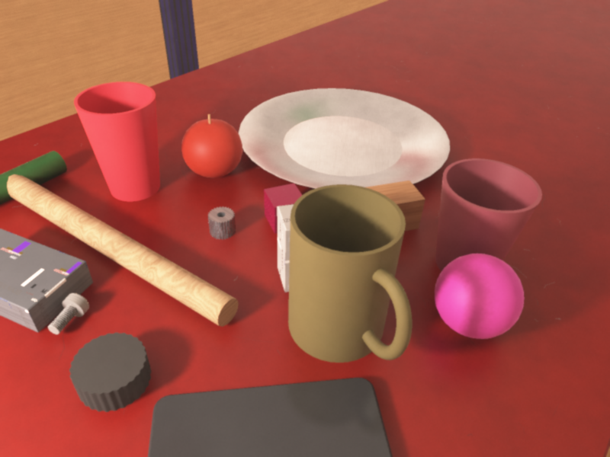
closest to cam between the hammer near (112, 239) and the ball near (479, 295)?
Answer:
ball
Relative to the cap near (110, 372), how far back does the plate near (343, 139) sit? Measure in metres. Just the number.
Answer:
0.298
please estimate depth for the spot at (35, 135)
Measure in metres. Just the number.
Answer:
0.625
Let me know the depth of the spot at (232, 331). Measure in metres. Just the number.
Answer:
0.396
